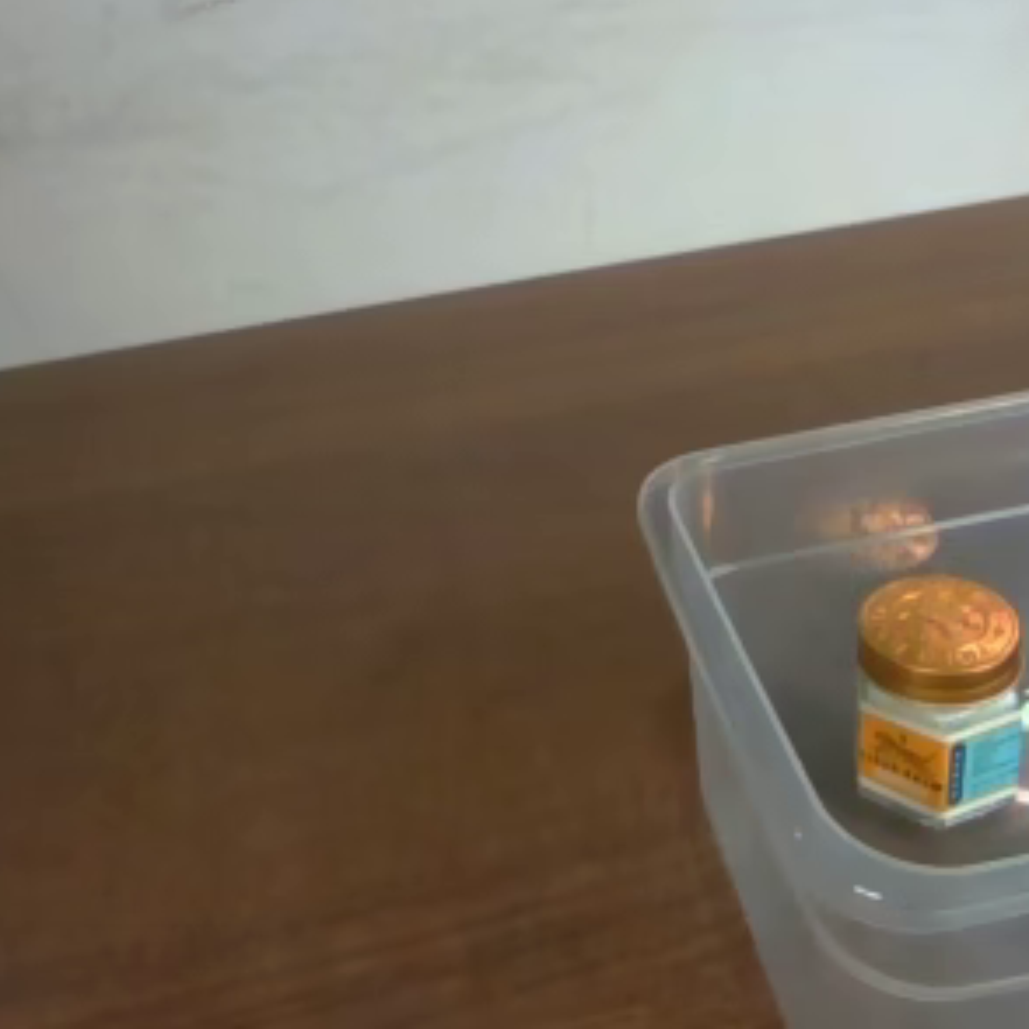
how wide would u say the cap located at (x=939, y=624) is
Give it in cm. 3.7 centimetres
